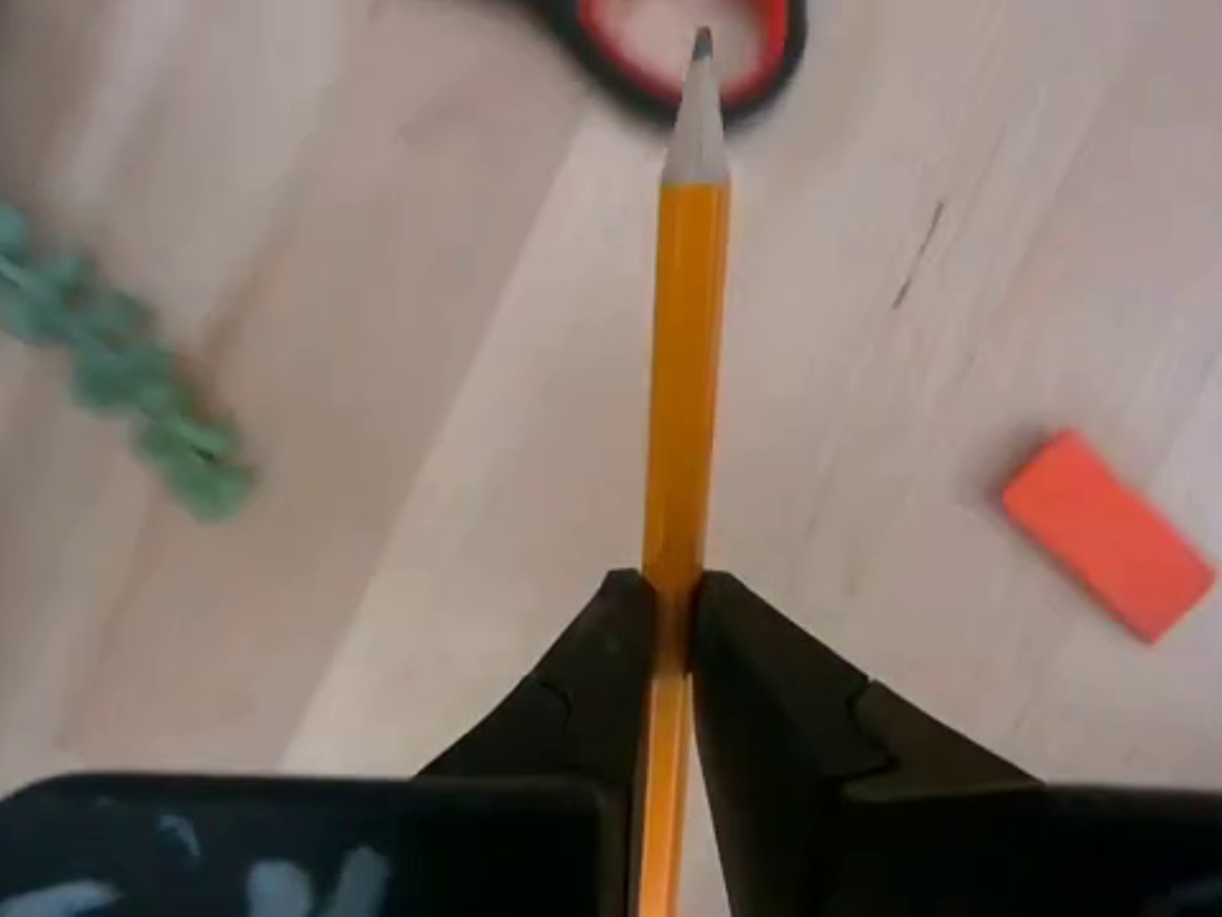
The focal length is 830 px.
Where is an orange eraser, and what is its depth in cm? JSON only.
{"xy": [1106, 531], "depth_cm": 16.8}
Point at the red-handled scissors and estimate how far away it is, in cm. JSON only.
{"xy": [668, 47], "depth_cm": 16.5}
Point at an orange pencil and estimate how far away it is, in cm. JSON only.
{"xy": [686, 357], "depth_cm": 8.7}
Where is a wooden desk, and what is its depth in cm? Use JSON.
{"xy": [383, 383], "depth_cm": 17.2}
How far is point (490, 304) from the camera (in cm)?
17.1
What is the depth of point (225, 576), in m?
0.18
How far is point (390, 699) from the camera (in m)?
0.18
